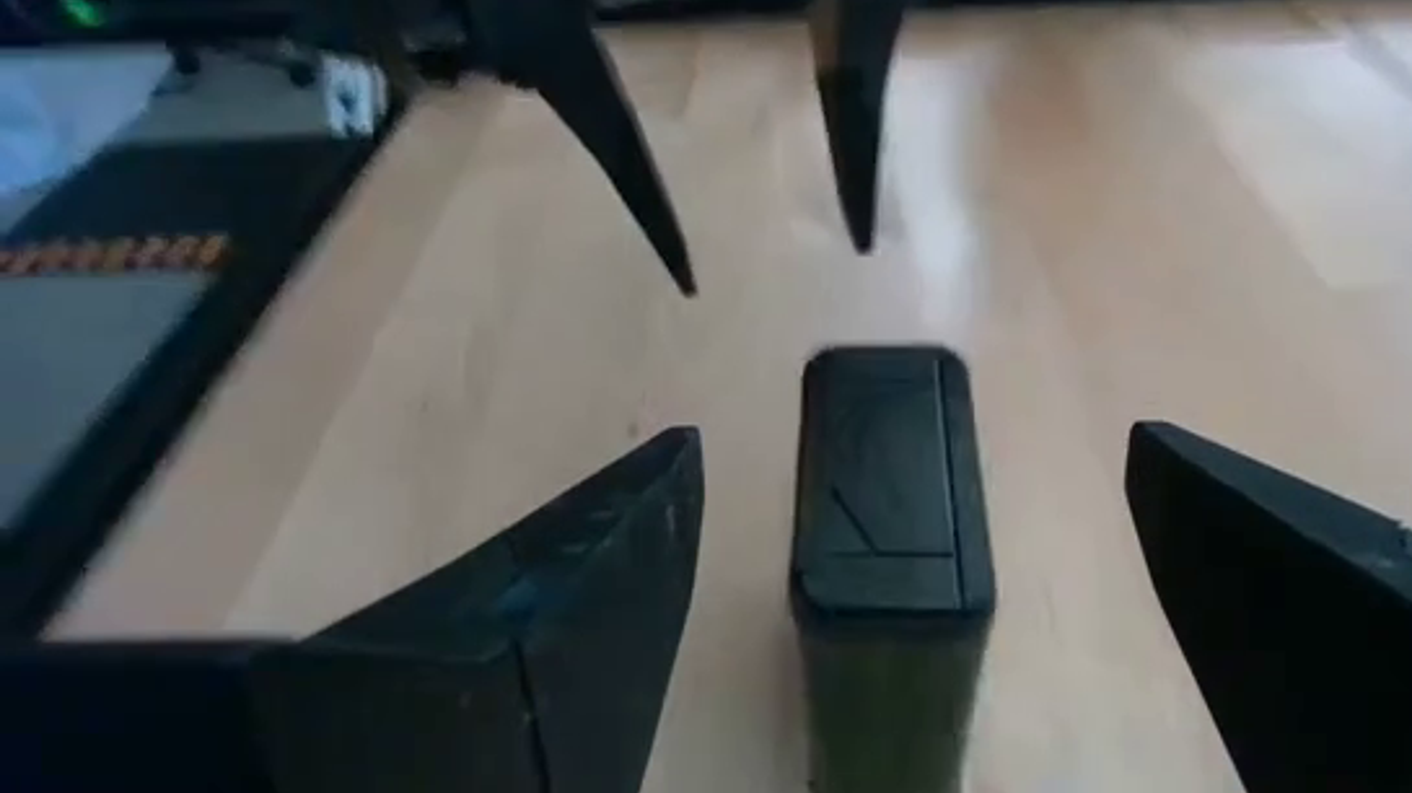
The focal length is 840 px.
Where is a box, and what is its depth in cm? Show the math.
Location: (892, 509)
Opposite edges: (791, 571), (993, 571)
Apparent size = 993 - 791 = 202 px
Actual size: about 2.8 cm
Depth = focal length * actual size / apparent size = 840 * 2.8 / 202 = 11.6 cm
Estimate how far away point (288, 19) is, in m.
0.48
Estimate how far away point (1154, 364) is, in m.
0.27
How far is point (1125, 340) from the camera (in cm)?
27.8
